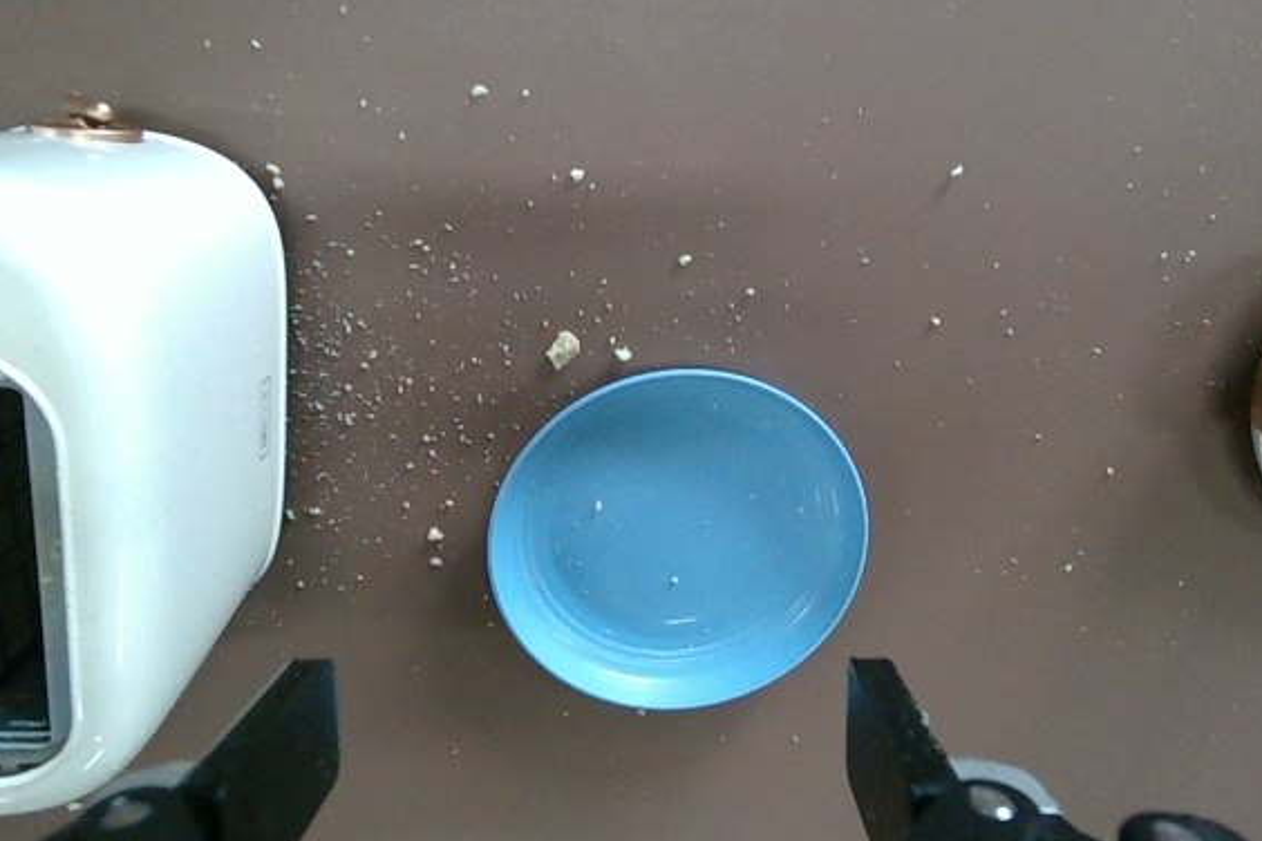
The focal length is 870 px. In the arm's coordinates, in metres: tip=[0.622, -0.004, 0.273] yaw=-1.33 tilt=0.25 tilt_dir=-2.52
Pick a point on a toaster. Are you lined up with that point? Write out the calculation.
Toaster: pixel (95, 475)
Where the gripper would land: (574, 298)
Offset right in the picture ≈ -0.150 m
Offset up in the picture ≈ -0.006 m
Picture right, in the arm's axes = (cos(yaw), sin(yaw)) = (cos(-1.33), sin(-1.33)) = (0.238, -0.971)
Picture up, in the arm's axes = (-sin(yaw), cos(yaw)) = (0.971, 0.238)
Move = offset right * picture right + offset up * picture up = -0.150 * (0.238, -0.971) + (-0.006) * (0.971, 0.238) = (-0.042, 0.144) m
Goal = tip + move = (0.622, -0.004) + (-0.042, 0.144) = (0.580, 0.140) m
Length of the move = sqrt((-0.042)^2 + 0.144^2) = 0.150 m
Lined up (within 0.02 m)? 0.150 >= 0.02, so no
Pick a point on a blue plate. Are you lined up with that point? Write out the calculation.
Blue plate: pixel (681, 533)
Where the gripper would land: (574, 298)
Offset right in the picture ≈ 0.051 m
Offset up in the picture ≈ -0.130 m
Picture right, in the arm's axes = (cos(yaw), sin(yaw)) = (cos(-1.33), sin(-1.33)) = (0.238, -0.971)
Picture up, in the arm's axes = (-sin(yaw), cos(yaw)) = (0.971, 0.238)
Move = offset right * picture right + offset up * picture up = 0.051 * (0.238, -0.971) + (-0.130) * (0.971, 0.238) = (-0.114, -0.080) m
Goal = tip + move = (0.622, -0.004) + (-0.114, -0.080) = (0.508, -0.084) m
Length of the move = sqrt((-0.114)^2 + (-0.080)^2) = 0.139 m
Lined up (within 0.02 m)? 0.139 >= 0.02, so no
